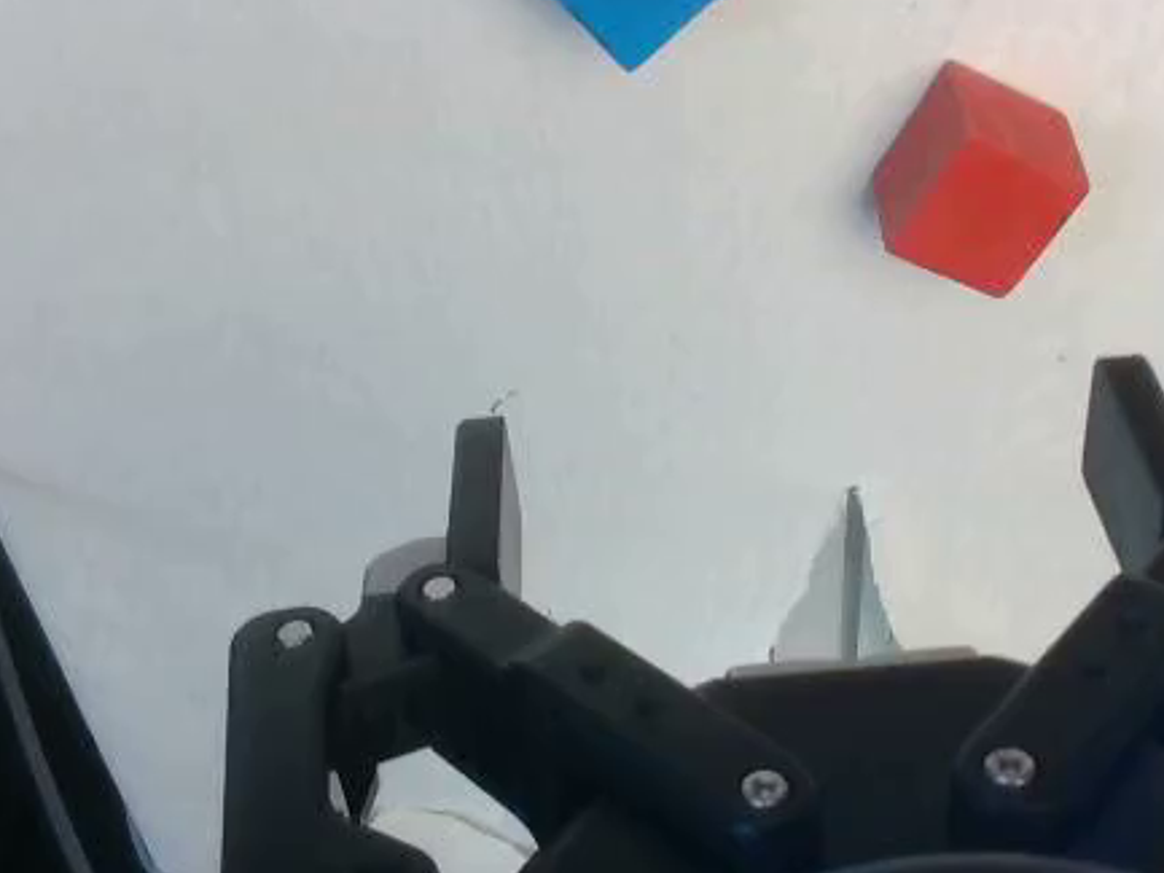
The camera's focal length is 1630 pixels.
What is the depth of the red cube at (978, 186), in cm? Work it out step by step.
Actual span ≈ 6.6 cm
Edges: (926, 268), (1033, 100)
Span in the image = sqrt((1033 - 926)^2 + (268 - 100)^2) = 199 px
Depth = focal length * actual span / span in the image = 1630 * 6.6 / 199 = 54.1 cm
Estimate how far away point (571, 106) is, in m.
0.577
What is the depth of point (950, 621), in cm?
76.1
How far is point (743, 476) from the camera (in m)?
0.699
